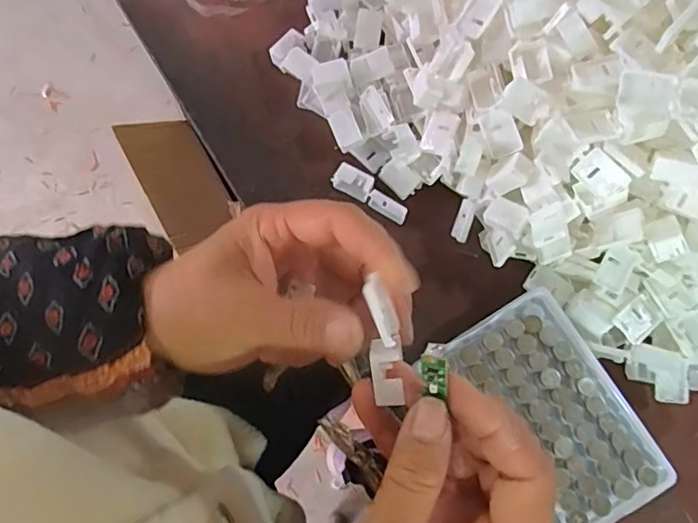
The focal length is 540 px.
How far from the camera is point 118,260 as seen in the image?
9.70 inches

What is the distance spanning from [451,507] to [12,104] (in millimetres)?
1333

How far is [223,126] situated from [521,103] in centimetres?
20.8

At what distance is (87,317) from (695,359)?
0.341 m

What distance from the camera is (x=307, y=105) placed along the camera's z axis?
1.276ft

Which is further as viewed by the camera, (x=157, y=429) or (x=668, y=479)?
(x=157, y=429)

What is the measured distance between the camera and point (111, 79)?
1188 millimetres

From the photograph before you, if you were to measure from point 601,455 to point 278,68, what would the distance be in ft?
1.081

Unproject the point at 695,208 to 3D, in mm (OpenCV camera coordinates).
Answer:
(196, -30, 304)

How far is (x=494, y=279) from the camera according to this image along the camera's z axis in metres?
0.359

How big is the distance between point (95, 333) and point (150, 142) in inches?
29.88

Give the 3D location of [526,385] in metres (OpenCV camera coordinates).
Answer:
(0.103, 0.072, 0.314)

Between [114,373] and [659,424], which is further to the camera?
[659,424]

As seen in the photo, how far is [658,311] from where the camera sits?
0.325m

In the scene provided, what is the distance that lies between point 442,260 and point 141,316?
202 mm

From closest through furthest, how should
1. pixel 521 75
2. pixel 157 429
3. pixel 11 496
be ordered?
pixel 11 496 < pixel 521 75 < pixel 157 429

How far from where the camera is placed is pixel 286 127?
390mm

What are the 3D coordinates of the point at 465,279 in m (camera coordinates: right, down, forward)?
(0.078, 0.012, 0.364)

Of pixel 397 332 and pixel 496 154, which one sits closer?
pixel 397 332

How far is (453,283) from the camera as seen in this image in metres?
0.365

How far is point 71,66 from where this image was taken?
120.5 centimetres

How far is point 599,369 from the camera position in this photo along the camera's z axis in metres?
0.324

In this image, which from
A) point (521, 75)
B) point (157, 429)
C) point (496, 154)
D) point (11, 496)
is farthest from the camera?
point (157, 429)
